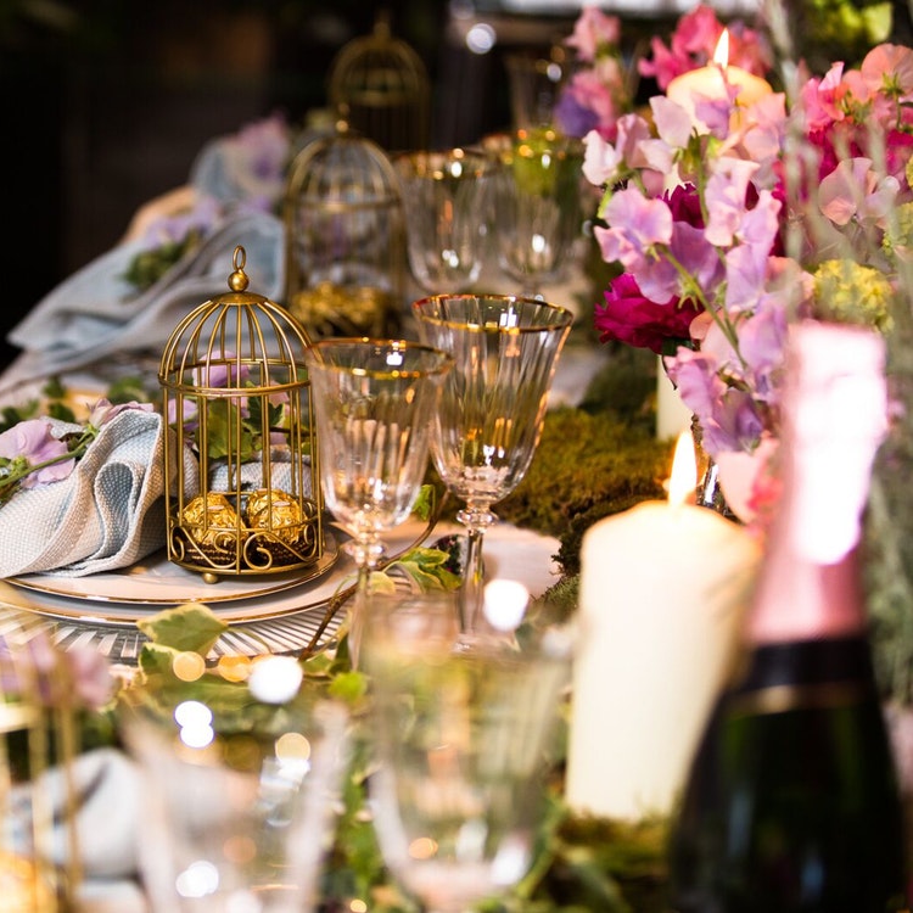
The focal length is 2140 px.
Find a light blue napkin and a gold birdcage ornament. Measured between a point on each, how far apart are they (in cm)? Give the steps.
Light blue napkin: pixel (49, 517), depth ≈ 101.5 cm
Gold birdcage ornament: pixel (240, 438), depth ≈ 105.4 cm
Difference across the image ≈ 9.9 cm
Depth difference = 105.4 − 101.5 = 3.9 cm
Straight-line distance = √(difference across the image² + depth difference²) = √(9.9² + 3.9²) = 10.6 cm
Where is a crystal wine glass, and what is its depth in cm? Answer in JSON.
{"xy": [489, 408], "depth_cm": 100.5}
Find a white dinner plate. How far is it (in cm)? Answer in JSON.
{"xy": [173, 584], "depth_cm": 102.6}
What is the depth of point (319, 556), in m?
1.045
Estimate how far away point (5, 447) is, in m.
1.054
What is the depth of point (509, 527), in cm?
117.1
